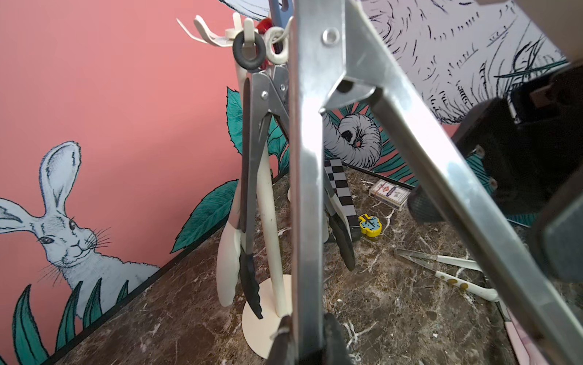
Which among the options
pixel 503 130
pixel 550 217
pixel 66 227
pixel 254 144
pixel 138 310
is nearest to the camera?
pixel 550 217

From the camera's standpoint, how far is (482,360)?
34.8 cm

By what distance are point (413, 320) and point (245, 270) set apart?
329 millimetres

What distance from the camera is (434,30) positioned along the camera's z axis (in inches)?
20.20

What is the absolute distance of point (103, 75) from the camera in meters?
0.396

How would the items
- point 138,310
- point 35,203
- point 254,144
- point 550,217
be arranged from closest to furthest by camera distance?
point 550,217
point 254,144
point 35,203
point 138,310

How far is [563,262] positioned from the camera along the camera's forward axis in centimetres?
6.0

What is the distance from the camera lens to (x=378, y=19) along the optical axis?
1.896ft

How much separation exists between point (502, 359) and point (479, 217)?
457 mm

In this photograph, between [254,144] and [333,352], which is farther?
[254,144]

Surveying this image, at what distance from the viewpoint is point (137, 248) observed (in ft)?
1.683

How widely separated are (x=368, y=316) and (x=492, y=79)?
1.660 ft

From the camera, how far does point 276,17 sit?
0.188 m

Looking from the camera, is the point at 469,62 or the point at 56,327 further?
the point at 469,62

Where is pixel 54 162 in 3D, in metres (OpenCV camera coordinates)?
(-0.349, -0.027, 0.380)

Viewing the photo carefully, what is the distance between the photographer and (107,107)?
41.0 cm

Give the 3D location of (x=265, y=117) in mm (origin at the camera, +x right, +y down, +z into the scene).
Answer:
(-20, -47, 191)

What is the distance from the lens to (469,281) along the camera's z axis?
438mm

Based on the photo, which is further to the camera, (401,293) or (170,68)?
(170,68)

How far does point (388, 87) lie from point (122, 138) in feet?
1.623

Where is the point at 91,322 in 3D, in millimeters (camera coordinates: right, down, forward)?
(-380, 249, 482)

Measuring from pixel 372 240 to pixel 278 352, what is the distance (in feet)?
1.643
